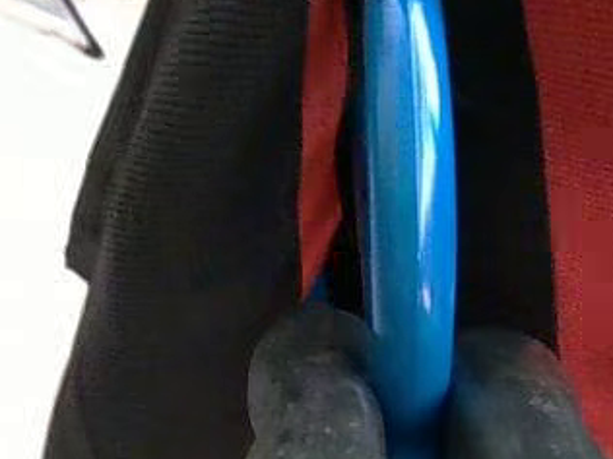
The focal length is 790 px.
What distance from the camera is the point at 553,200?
0.333ft

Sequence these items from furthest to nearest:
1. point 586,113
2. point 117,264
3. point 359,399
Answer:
1. point 117,264
2. point 586,113
3. point 359,399

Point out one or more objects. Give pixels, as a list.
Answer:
- hanger bar (410, 235)

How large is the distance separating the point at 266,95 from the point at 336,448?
0.187 feet

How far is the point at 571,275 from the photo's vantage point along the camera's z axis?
0.105m

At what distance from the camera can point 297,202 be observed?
117mm

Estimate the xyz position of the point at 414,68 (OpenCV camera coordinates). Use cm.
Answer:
(1.0, -1.5, 7.8)

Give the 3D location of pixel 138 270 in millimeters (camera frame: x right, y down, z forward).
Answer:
(-27, 7, 128)

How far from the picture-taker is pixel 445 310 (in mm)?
77

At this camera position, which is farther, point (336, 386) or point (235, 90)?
point (235, 90)

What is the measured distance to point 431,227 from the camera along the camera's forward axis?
7.6cm

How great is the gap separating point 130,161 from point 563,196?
0.064 m

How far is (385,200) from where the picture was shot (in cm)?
7.7

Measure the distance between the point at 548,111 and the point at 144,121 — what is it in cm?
5.8

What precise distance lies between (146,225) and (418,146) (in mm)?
59

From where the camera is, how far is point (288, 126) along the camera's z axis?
0.363 feet

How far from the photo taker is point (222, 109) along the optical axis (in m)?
0.111

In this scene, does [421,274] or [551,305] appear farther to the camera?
[551,305]
